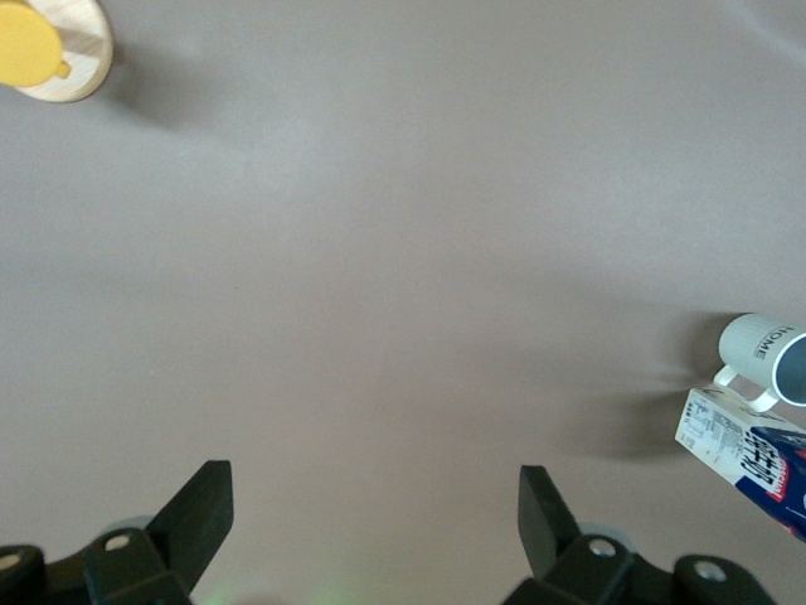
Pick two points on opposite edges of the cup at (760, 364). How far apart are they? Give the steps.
Physical size ≈ 11.1 cm
Edges: (760, 315), (760, 411)
Size in the image = 411 - 315 = 96 px
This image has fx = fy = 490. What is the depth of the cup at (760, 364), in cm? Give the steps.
Depth = focal length × physical size / size in the image = 490 × 11.1 / 96 = 56.7 cm
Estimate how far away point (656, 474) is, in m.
0.632
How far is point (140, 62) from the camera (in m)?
0.525
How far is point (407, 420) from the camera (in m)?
0.615
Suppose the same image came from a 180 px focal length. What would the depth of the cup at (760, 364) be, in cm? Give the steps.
Depth = focal length × physical size / size in the image = 180 × 11.1 / 96 = 20.8 cm
